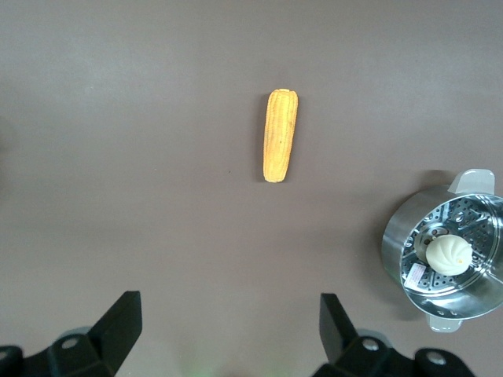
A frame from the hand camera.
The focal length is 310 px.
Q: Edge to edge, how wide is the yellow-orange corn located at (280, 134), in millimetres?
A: 49 mm
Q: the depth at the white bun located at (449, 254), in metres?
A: 0.561 m
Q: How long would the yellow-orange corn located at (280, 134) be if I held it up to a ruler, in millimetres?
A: 157 mm
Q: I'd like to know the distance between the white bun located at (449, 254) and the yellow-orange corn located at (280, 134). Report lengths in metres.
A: 0.388 m
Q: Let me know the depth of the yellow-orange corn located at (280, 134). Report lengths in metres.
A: 0.504 m
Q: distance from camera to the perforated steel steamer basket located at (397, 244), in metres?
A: 0.543 m
